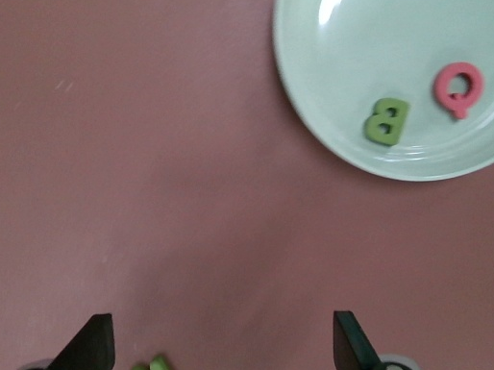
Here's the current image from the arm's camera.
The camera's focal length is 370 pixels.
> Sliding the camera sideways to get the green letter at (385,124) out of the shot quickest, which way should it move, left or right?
Left
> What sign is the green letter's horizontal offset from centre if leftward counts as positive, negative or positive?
Negative
